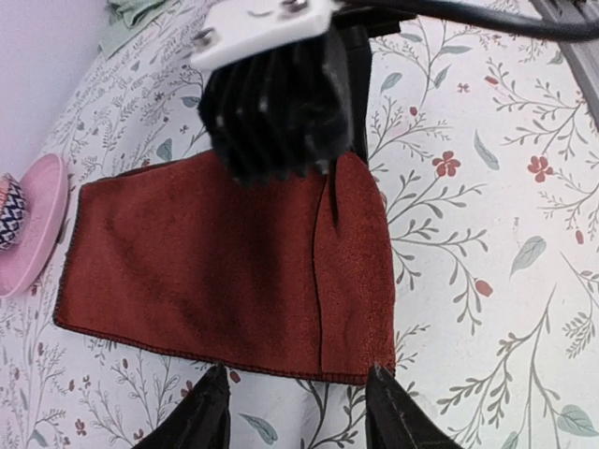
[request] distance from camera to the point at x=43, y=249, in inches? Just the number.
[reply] 10.2
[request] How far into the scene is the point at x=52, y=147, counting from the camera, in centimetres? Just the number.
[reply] 39.8
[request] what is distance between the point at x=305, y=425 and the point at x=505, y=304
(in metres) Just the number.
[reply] 0.124
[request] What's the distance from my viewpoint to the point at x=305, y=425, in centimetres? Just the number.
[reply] 14.8
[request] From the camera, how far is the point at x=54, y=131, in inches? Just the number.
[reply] 16.6
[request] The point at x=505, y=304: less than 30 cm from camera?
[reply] yes
